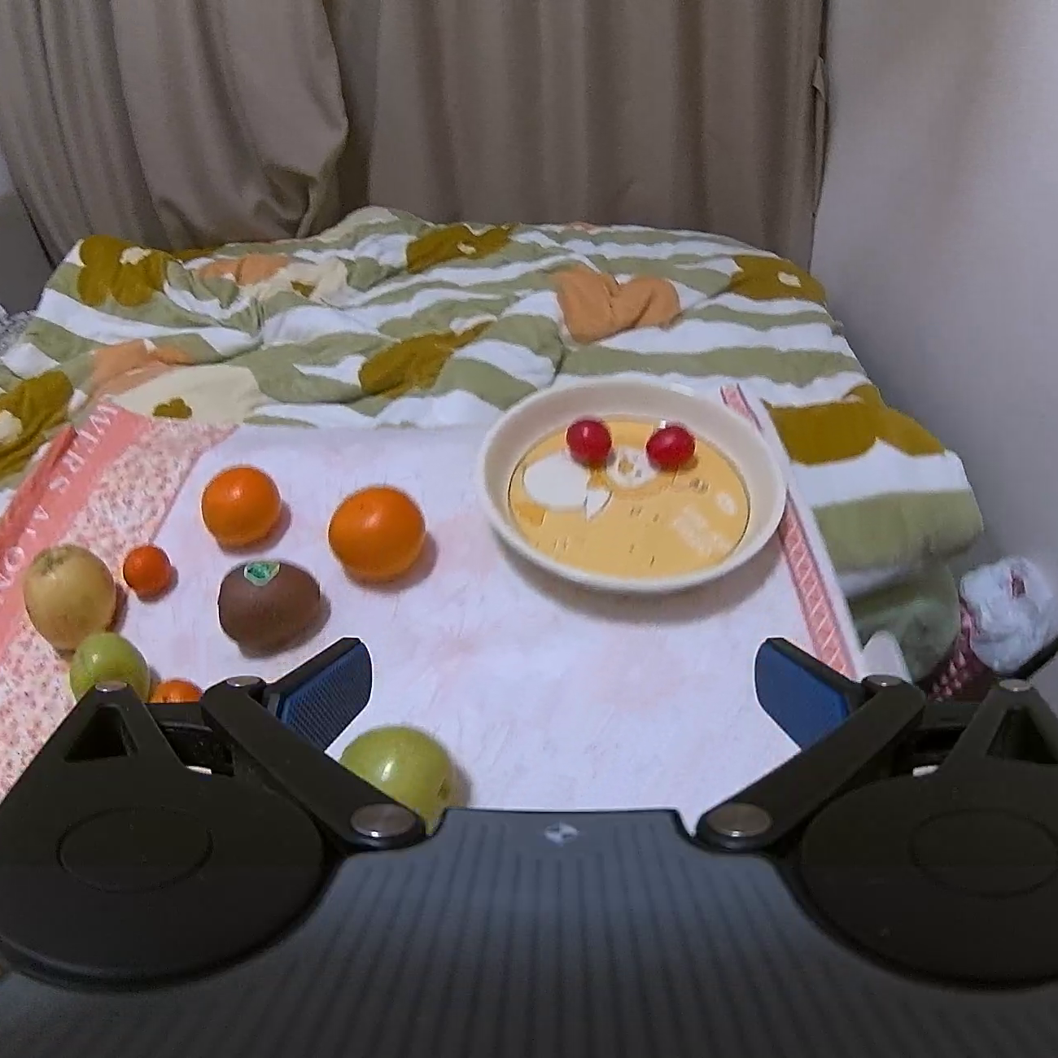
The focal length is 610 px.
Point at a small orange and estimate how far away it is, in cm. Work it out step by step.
Location: (376, 526)
Endpoints: (339, 560), (417, 506)
Size in pixels = √((417 - 339)² + (560 - 506)²) = 95 px
Actual size ≈ 5.7 cm
Distance = focal length × actual size / size in pixels = 610 × 5.7 / 95 = 36.6 cm
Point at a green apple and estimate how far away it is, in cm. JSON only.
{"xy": [403, 762], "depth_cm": 23.6}
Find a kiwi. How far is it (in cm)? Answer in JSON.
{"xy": [272, 604], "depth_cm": 31.1}
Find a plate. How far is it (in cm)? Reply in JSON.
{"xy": [629, 526], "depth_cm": 38.9}
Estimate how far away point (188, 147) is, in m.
1.081
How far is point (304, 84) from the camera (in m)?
1.023
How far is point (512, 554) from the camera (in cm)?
38.1
